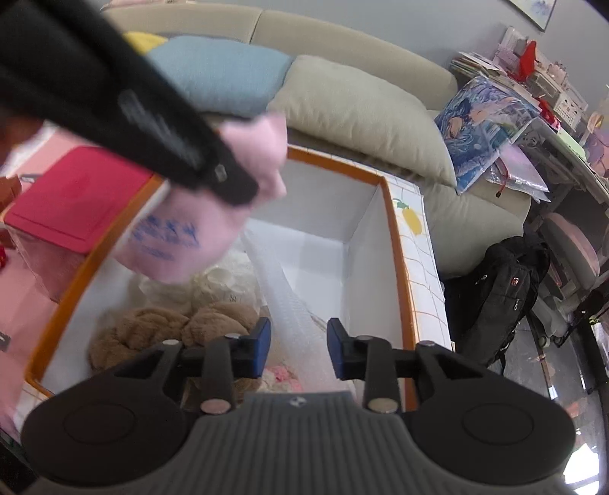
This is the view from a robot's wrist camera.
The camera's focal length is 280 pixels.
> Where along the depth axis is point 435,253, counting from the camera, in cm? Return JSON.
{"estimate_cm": 76.7}
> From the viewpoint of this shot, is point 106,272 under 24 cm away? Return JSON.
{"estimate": true}
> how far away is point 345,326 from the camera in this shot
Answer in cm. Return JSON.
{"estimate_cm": 29.6}
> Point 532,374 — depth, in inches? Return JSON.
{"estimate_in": 32.3}
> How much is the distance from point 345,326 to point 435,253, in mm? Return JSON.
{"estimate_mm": 590}
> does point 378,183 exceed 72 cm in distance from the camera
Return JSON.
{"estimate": false}
